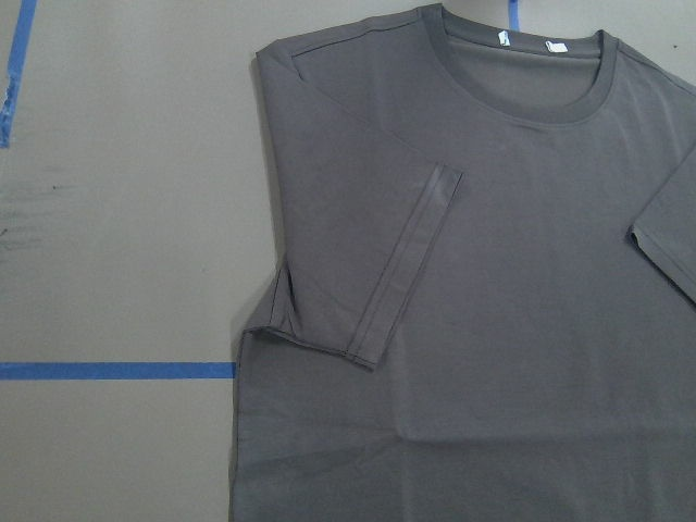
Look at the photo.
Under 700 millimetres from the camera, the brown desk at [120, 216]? yes
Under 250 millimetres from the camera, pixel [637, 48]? no
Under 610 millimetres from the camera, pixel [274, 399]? yes
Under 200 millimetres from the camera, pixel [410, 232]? no
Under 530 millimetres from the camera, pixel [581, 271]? yes
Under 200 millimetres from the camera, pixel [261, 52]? no
